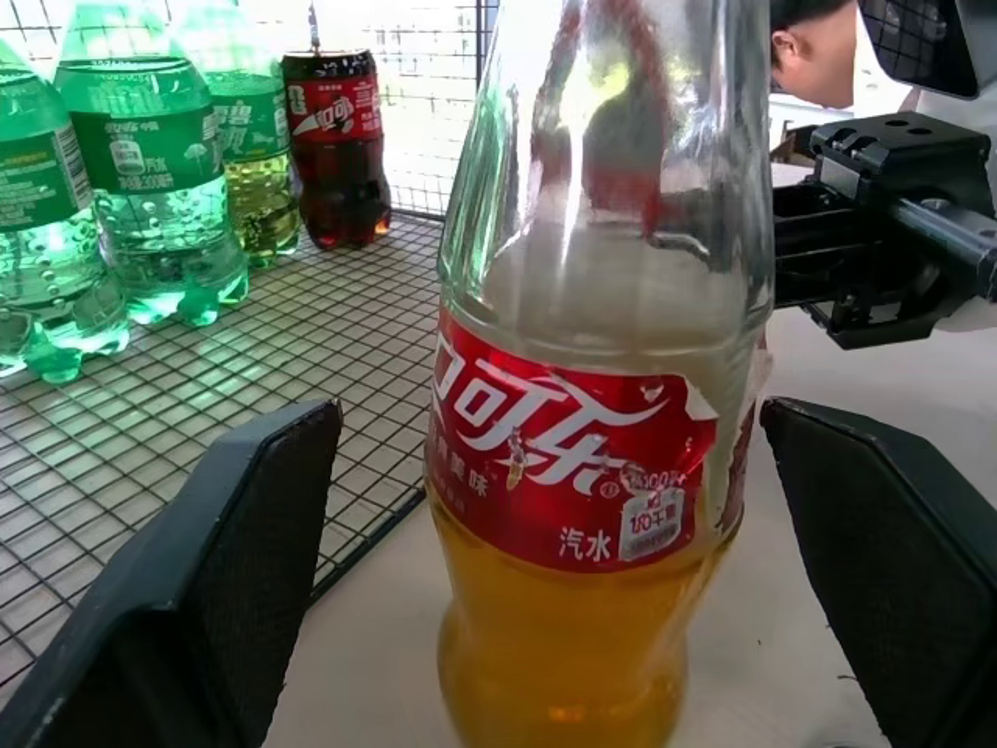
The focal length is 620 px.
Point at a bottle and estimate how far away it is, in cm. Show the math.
Location: (580, 419)
Opposite edges: (436, 362), (746, 384)
Size in pixels = sqrt((746 - 436)^2 + (384 - 362)^2) = 311 px
Actual size: about 4.6 cm
Distance = focal length * actual size / size in pixels = 620 * 4.6 / 311 = 9.2 cm
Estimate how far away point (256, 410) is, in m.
0.25
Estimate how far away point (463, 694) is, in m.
0.14
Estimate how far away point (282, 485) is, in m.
0.08
